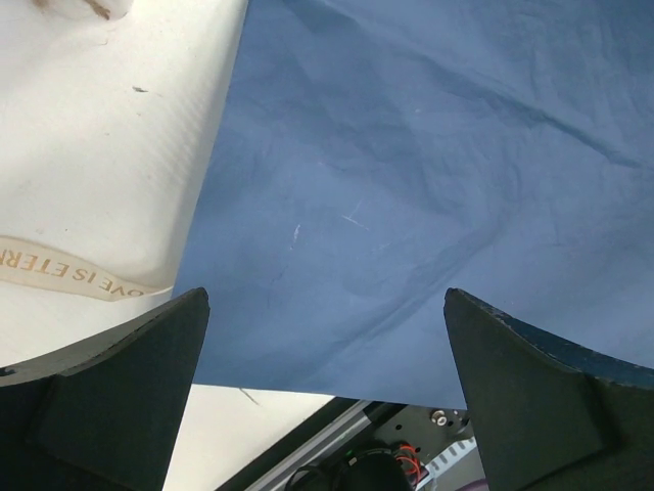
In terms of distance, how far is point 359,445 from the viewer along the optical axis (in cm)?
36.4

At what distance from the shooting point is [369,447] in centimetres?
36.5

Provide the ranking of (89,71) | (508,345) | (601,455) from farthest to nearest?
(89,71) > (508,345) > (601,455)

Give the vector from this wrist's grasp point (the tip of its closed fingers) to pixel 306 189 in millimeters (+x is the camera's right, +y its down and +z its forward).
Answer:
(-14, -59, 121)

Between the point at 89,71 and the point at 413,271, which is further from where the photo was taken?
the point at 413,271

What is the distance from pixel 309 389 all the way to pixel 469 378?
0.224 meters

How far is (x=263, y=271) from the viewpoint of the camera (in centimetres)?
27.8

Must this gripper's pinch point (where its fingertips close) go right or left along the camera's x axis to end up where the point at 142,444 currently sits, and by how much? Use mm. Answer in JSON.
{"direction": "left", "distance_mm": 44}

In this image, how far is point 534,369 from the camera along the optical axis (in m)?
0.084

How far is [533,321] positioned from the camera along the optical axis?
1.250ft

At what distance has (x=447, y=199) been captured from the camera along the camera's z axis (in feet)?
1.019

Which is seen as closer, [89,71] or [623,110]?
[89,71]

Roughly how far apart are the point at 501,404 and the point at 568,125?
306mm

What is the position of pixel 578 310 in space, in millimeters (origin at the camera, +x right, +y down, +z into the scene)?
(247, 58, 392)

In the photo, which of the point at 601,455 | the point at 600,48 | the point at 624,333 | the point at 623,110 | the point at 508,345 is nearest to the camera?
the point at 601,455

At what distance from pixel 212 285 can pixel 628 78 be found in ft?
1.216

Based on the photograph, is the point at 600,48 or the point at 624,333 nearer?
the point at 600,48

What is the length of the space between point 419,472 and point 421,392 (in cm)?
10.1

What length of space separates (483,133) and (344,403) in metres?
0.252

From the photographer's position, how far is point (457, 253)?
1.081ft

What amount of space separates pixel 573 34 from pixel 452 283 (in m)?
0.212

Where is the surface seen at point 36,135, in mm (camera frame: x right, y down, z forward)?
(-164, -65, 222)

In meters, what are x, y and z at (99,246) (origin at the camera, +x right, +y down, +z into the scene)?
(-0.144, -0.004, 0.250)

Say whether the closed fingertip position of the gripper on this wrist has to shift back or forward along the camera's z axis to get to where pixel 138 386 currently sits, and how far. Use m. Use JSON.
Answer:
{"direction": "back", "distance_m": 0.054}

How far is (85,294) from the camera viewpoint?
254 millimetres

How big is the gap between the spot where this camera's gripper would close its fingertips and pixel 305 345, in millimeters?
170

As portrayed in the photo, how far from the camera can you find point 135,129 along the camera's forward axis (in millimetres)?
236
